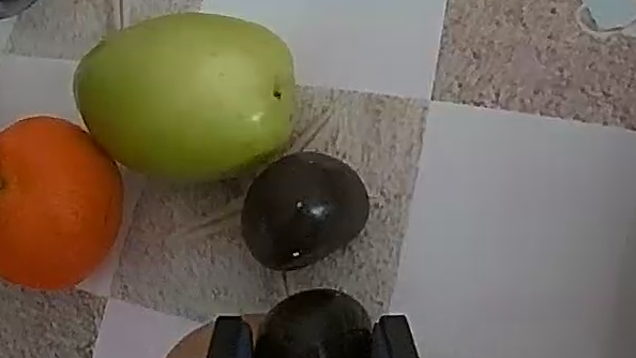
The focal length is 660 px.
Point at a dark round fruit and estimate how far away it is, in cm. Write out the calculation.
Pixel: (308, 207)
Edges: (243, 237), (359, 178)
Span in the image = sqrt((359 - 243)**2 + (237 - 178)**2) = 130 px
True span ~ 2.6 cm
Depth = focal length * true span / span in the image = 660 * 2.6 / 130 = 13.2 cm
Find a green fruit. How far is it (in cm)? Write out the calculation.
Pixel: (190, 95)
Edges: (184, 13), (184, 180)
Span in the image = 180 - 13 = 167 px
True span ~ 3.5 cm
Depth = focal length * true span / span in the image = 660 * 3.5 / 167 = 13.8 cm
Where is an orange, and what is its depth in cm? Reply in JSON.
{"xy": [41, 192], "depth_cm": 13.2}
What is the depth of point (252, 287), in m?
0.146
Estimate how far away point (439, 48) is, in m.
0.155
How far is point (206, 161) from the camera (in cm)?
13.3
